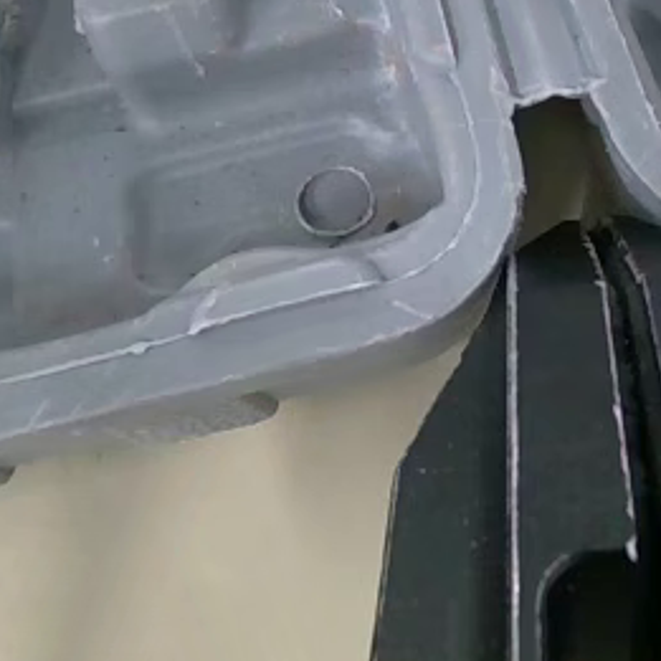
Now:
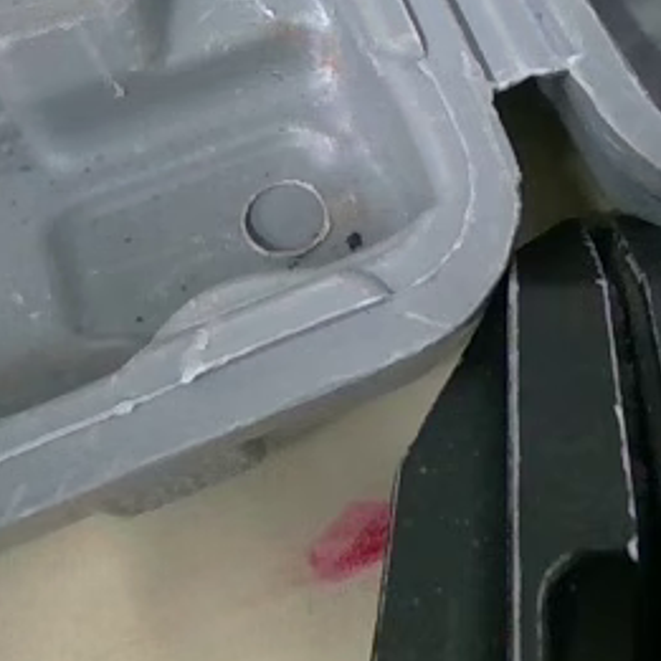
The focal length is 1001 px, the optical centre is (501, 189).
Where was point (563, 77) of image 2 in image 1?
[585, 99]
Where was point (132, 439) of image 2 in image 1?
[139, 376]
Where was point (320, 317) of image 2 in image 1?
[313, 294]
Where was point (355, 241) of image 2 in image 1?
[390, 229]
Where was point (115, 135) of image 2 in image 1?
[196, 108]
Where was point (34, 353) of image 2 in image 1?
[100, 291]
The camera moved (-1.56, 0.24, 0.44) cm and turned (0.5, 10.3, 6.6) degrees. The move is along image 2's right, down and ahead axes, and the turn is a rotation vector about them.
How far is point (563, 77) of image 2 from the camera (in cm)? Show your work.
Match in image 1: (585, 99)
Lens distortion: small
With the camera's turn undone = (585, 99) rotated by (-0.5, -10.3, -6.6) degrees = (395, 109)
Parallax in x = 395 − 563 = -168 px
Pixels from centre = 395 − 501 = -106 px
Depth = (focal length × move right − pixels from centre × move ahead) / parallax = (1001 × (-1.56) − (-106) × 0.44) / (-168) = (-1561.56 − (-46.64)) / (-168) = -1514.92 / (-168) = 9.0 cm
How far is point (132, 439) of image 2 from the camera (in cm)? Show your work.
Match in image 1: (139, 376)
Lens distortion: small
With the camera's turn undone = (139, 376) rotated by (-0.5, -10.3, -6.6) degrees = (-54, 456)
Parallax in x = -54 − 132 = -186 px
Pixels from centre = -54 − 501 = -555 px
Depth = (focal length × move right − pixels from centre × move ahead) / parallax = (1001 × (-1.56) − (-555) × 0.44) / (-186) = (-1561.56 − (-244.2)) / (-186) = -1317.36 / (-186) = 7.1 cm
